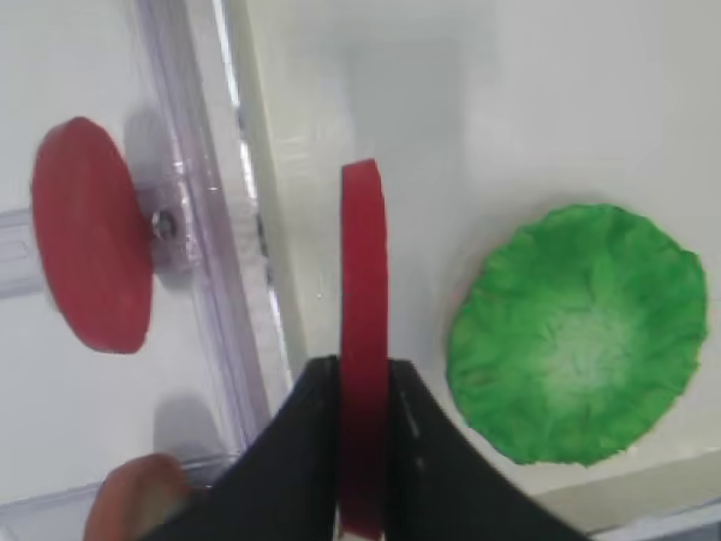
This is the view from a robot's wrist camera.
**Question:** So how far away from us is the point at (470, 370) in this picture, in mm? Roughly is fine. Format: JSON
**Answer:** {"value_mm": 256}

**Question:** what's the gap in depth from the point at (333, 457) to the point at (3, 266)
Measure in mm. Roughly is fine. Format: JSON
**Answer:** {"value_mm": 143}

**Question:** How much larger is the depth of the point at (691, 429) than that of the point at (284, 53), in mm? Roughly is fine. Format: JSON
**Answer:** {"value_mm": 81}

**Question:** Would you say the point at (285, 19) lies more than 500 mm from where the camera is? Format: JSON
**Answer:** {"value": false}

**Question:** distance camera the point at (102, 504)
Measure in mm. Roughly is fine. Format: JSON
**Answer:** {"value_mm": 206}

